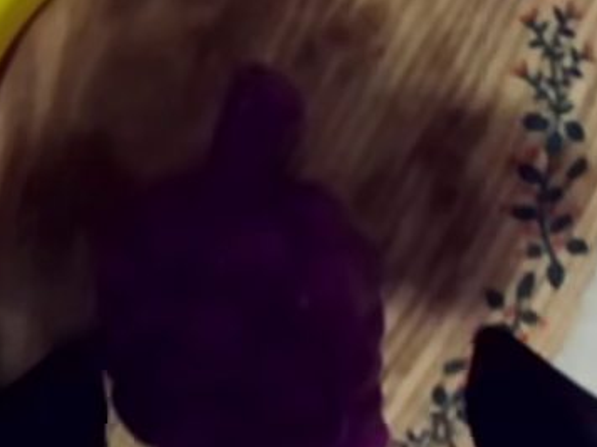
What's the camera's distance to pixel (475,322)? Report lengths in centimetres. 17.2 centimetres
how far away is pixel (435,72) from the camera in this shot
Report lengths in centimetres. 15.0 centimetres
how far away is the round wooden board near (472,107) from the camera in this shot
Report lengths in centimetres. 15.3 centimetres
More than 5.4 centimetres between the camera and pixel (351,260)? yes
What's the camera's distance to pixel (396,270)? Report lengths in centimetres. 16.6 centimetres
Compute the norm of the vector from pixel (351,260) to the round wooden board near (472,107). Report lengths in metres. 0.057 metres
